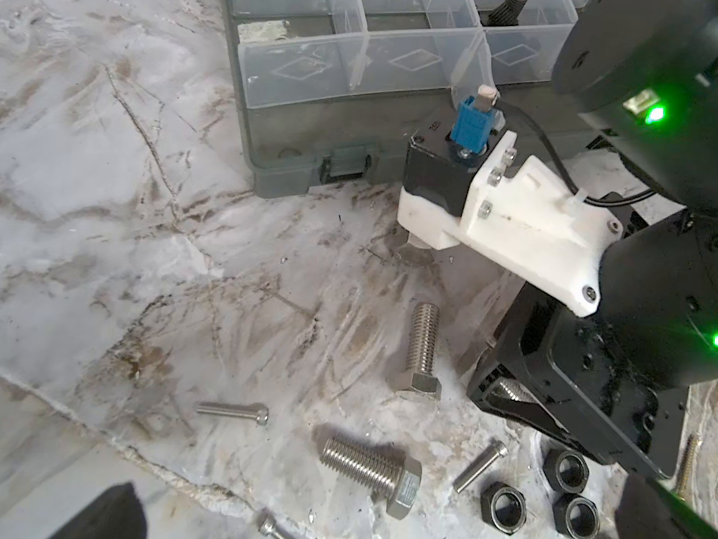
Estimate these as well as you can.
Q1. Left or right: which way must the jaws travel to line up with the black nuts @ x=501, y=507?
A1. Easy: right.

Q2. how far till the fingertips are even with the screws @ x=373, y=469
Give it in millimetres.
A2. Roughly 108 millimetres.

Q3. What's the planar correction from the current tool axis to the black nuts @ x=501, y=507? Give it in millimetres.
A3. Shift 65 millimetres to the right and 153 millimetres down.

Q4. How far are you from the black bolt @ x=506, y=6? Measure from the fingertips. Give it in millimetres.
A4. 352 millimetres.

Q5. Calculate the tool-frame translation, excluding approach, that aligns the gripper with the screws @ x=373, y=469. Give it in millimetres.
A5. Aligning the claw with the screws @ x=373, y=469 in gripper coordinates takes 4 millimetres to the left and 117 millimetres down.

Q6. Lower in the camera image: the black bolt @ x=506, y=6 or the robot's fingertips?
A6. The robot's fingertips are lower in the camera image.

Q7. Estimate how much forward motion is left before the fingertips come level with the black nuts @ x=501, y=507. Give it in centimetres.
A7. 11.3 centimetres in the pointing direction.

